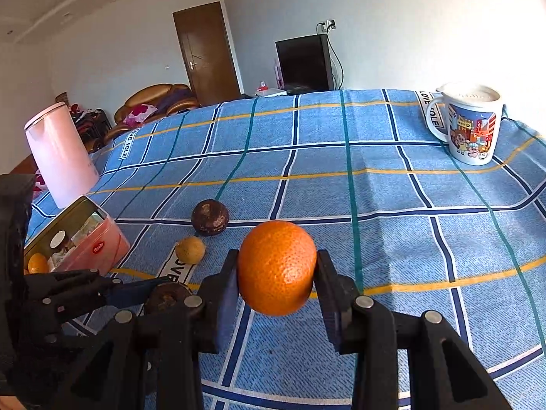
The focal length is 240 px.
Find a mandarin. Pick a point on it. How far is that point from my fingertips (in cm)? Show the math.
Where the fingertips would meet: at (278, 260), depth: about 12.9 cm
Mandarin: at (276, 262), depth: about 9.5 cm
Forward = object depth - fingertip depth = 9.5 - 12.9 = -3.4 cm
Right of the fingertips: about -0.1 cm
Down from the fingertips: about -0.9 cm
Distance = sqrt(forward^2 + right^2 + down^2) = sqrt((-3.4)^2 + (-0.1)^2 + (-0.9)^2) = 3.5 cm
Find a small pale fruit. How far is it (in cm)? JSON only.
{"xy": [191, 248], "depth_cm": 19.4}
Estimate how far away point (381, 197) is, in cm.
22.3
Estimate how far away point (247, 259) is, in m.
0.102
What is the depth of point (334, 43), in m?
1.417
